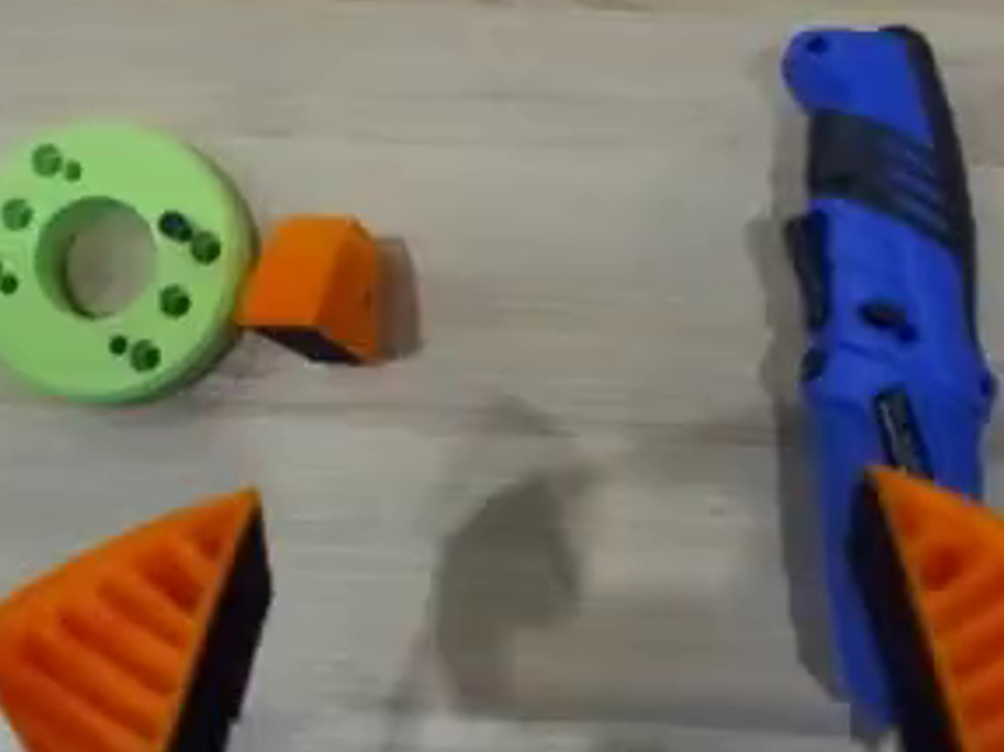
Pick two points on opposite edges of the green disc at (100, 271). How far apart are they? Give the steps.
True span: about 8.6 cm
Endpoints: (70, 398), (134, 129)
Span in the image = sqrt((134 - 70)^2 + (398 - 129)^2) = 277 px
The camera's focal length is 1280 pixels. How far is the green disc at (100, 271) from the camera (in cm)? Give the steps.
Depth = focal length * true span / span in the image = 1280 * 8.6 / 277 = 39.7 cm
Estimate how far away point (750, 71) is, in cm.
40.8
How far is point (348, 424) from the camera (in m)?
0.410
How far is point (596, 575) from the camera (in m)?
0.403
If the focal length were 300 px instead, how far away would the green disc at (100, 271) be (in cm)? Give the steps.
Depth = focal length * true span / span in the image = 300 * 8.6 / 277 = 9.3 cm
